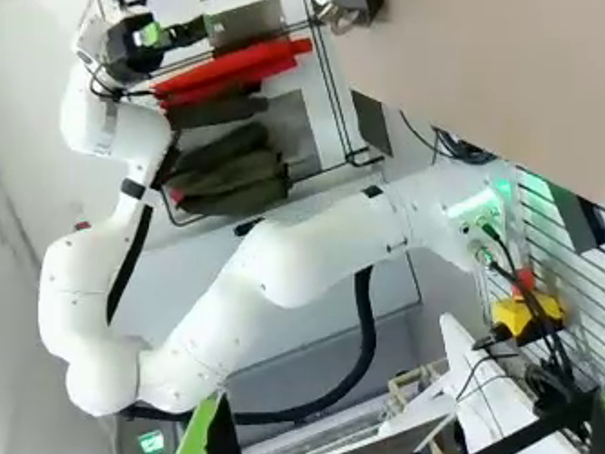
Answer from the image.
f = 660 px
Tell me the distance from the camera to the point at 100,195. Use m. Reply in plain English. Looks like 3.87 m.
farther from camera: the point at 335,335 than the point at 558,364? (Y/N) Y.
Looking at this photo, what's the depth of the point at 446,418 in m? Reply in plain English. About 1.03 m from the camera.
Which of the point at 68,39 or the point at 291,387 is the shorter distance from the camera? Reply in plain English. The point at 68,39 is nearer the lens.
the point at 80,442 further than 2 m from cam
(Y/N) Y.
